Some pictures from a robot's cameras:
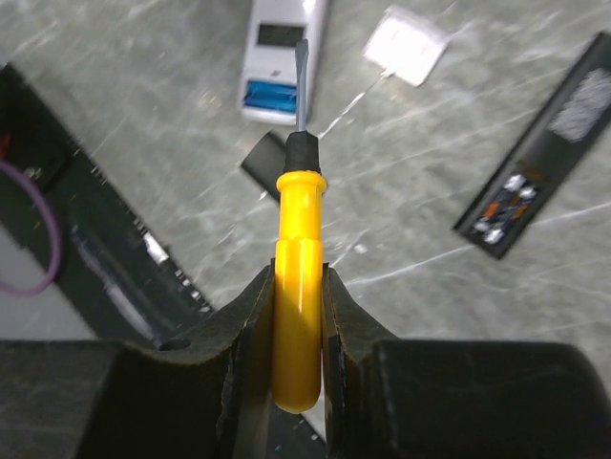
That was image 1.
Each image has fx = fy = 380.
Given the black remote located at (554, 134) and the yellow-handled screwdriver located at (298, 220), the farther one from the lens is the black remote.
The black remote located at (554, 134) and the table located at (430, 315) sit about 14.9 cm from each other.
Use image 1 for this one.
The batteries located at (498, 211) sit 25.2 cm from the camera.
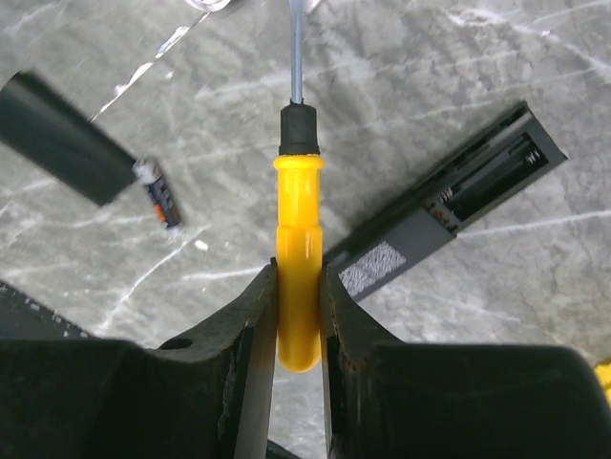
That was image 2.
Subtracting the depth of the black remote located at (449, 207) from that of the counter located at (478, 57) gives -3.0 cm.
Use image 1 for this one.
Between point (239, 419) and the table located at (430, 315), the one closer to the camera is point (239, 419).
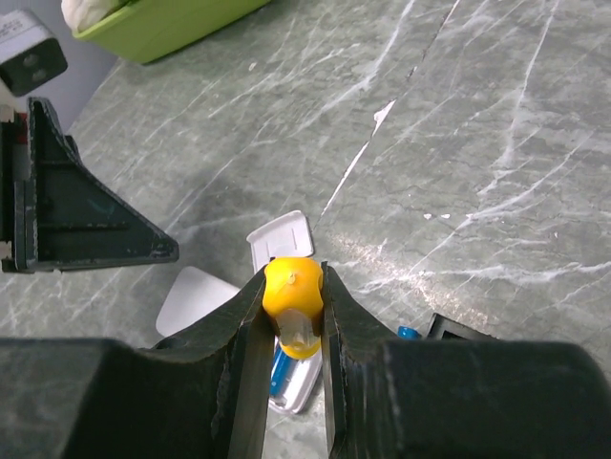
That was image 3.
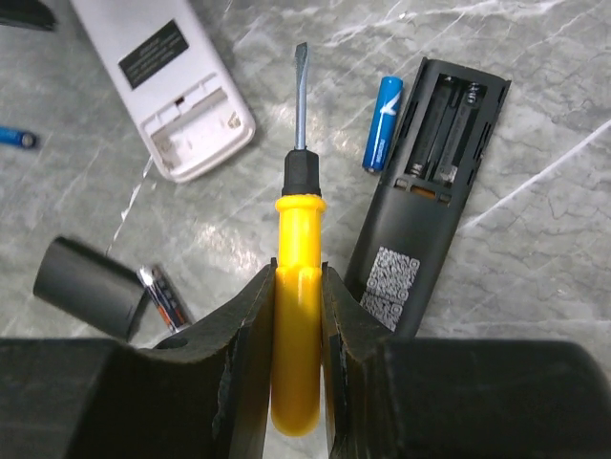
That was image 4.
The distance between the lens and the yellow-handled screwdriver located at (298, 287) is 12.5 cm.
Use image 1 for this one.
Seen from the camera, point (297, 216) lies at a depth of 12.7 cm.
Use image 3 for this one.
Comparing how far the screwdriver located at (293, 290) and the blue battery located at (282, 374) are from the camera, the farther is the blue battery.
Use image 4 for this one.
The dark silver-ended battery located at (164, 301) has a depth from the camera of 19.8 cm.
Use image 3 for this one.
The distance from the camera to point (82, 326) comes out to 36.1 cm.
